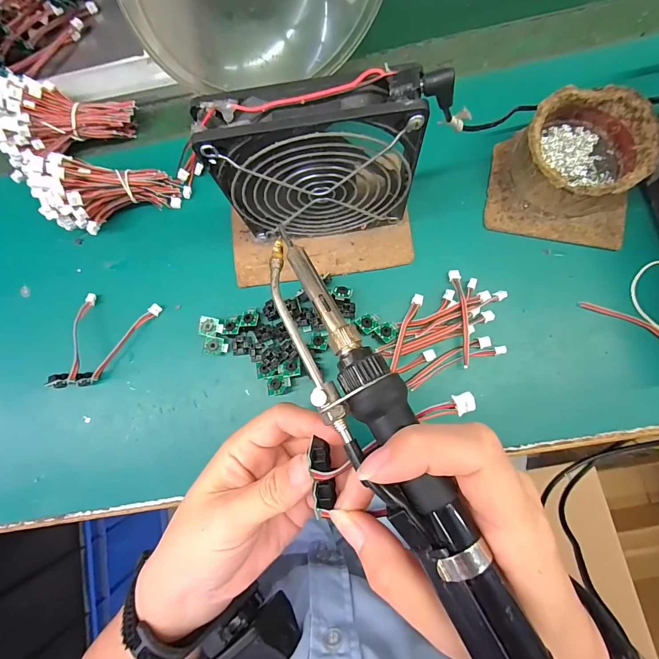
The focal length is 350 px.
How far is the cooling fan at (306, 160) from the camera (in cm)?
22.8
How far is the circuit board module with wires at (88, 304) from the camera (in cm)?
27.8
